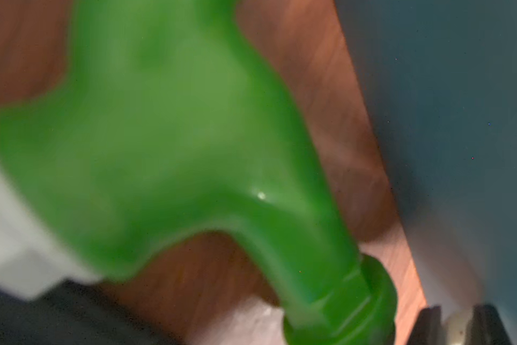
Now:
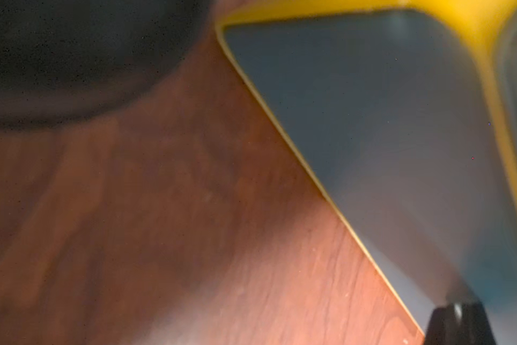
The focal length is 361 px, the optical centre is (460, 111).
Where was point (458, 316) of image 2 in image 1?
on the gripper
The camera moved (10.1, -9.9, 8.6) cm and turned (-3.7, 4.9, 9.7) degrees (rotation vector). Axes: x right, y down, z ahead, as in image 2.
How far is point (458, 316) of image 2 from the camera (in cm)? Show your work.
In image 1: it moves with the camera, so can't triangulate
Depth by eye ≈ 8.5 cm
